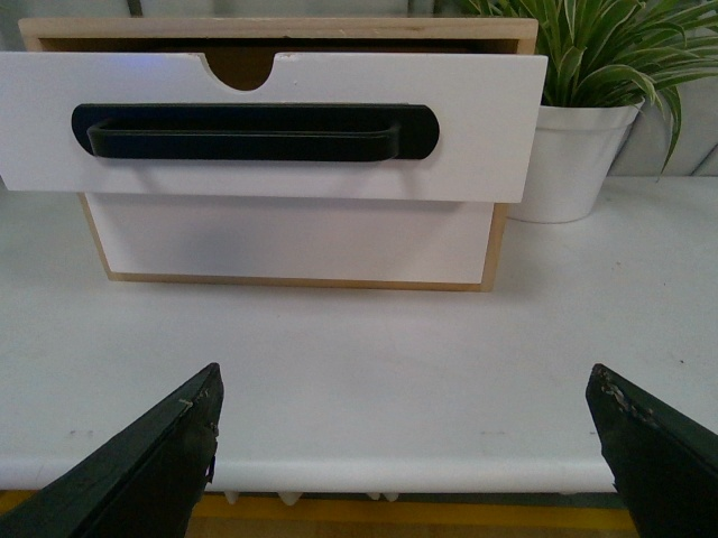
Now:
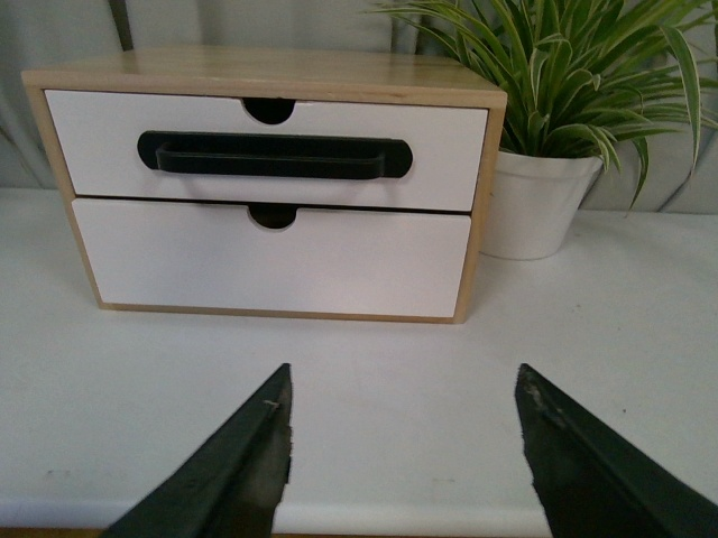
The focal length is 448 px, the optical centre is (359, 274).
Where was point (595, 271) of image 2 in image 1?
[631, 232]
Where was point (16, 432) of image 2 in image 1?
[32, 395]
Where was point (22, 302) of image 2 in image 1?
[37, 275]
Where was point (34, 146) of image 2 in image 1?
hidden
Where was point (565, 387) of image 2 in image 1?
[615, 340]
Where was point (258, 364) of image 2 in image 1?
[283, 326]
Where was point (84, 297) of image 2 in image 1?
[100, 269]
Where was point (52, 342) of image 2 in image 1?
[68, 311]
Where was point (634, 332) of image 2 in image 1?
[682, 287]
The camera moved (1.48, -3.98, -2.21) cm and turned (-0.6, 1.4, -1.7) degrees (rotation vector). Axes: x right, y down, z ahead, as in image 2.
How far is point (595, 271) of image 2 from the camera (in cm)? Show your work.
Same point in image 1: (631, 232)
Lens distortion: small
Without the rotation = (631, 232) rotated by (0.6, -1.4, 1.7) degrees = (618, 236)
Parallax in y = 236 - 271 = -35 px
Pixels from centre = 236 - 274 = -38 px
Depth = (focal length * move down - pixels from centre * move ahead) / parallax = (448 * (-3.98) - (-38) * (-2.21)) / (-35) = (-1783.04 - 83.98) / (-35) = -1867.02 / (-35) = 53.3 cm
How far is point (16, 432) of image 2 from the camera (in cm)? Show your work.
Same point in image 1: (32, 395)
Lens distortion: small
Without the rotation = (32, 395) rotated by (0.6, -1.4, 1.7) degrees = (12, 382)
Parallax in y = 382 - 432 = -50 px
Pixels from centre = 382 - 274 = 108 px
Depth = (focal length * move down - pixels from centre * move ahead) / parallax = (448 * (-3.98) - 108 * (-2.21)) / (-50) = (-1783.04 - (-238.68)) / (-50) = -1544.36 / (-50) = 30.9 cm
